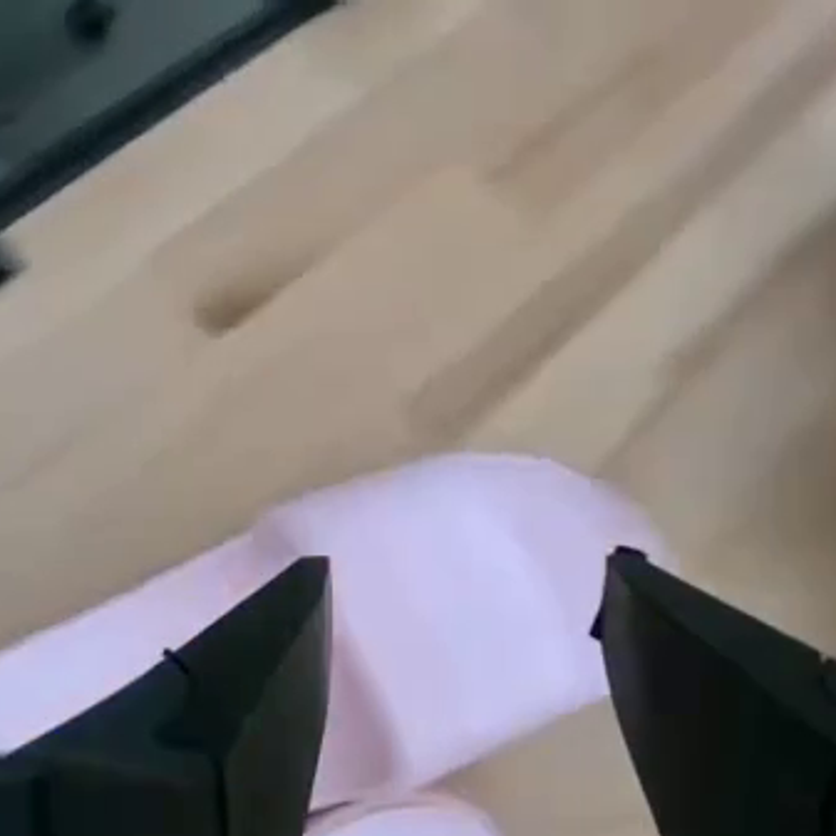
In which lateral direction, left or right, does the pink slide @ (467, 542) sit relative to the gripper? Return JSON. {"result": "right"}
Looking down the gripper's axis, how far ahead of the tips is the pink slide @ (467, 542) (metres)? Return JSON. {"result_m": 0.127}
